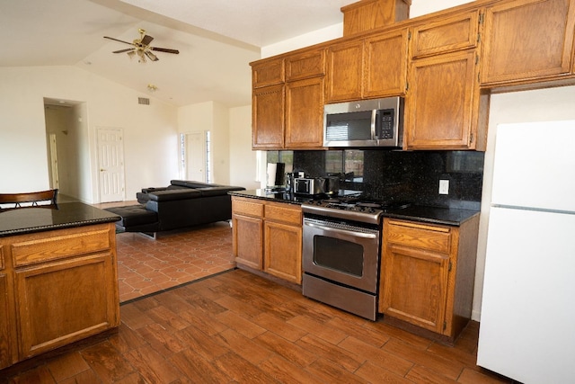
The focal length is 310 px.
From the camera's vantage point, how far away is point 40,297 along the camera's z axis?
2.00 m

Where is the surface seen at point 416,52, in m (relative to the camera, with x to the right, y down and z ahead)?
(1.02, -1.11, 2.49)

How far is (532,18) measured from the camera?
198cm

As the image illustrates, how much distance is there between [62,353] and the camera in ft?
7.04

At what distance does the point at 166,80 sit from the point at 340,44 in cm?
675

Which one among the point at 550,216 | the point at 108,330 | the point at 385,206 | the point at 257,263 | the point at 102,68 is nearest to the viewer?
the point at 550,216

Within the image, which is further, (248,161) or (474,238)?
(248,161)

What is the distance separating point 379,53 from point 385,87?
31 centimetres

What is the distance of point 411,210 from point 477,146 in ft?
2.24

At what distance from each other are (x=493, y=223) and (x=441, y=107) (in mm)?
977

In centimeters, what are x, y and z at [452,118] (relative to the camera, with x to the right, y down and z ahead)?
(123, -55, 235)

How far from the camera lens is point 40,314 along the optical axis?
6.61 feet

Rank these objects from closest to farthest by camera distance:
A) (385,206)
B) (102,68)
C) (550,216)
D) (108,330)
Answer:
(550,216) → (108,330) → (385,206) → (102,68)

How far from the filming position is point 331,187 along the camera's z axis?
344 cm

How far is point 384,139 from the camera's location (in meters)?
2.67

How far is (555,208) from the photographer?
167 cm

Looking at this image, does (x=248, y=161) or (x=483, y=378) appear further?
(x=248, y=161)

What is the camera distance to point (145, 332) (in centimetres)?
243

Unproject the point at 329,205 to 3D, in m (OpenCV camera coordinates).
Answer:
(0.37, 0.12, 2.79)

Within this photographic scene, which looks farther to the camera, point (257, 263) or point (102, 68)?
point (102, 68)

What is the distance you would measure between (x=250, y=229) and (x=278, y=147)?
39.2 inches

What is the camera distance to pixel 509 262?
72.4 inches

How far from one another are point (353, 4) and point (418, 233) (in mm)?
2120
